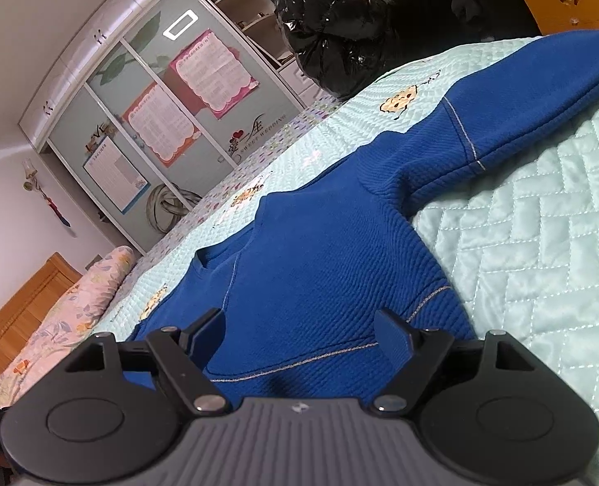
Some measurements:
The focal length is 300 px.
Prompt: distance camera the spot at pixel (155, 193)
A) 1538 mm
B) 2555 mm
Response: B)

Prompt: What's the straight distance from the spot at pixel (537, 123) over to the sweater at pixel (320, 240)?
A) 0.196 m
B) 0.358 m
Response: A)

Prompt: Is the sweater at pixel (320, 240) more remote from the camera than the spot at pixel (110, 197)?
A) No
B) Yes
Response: A)

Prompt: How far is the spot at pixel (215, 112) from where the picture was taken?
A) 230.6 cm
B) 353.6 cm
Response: A)

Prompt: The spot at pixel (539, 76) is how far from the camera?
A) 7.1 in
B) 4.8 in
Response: A)

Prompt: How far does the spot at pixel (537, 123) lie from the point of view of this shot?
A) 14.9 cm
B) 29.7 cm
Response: A)

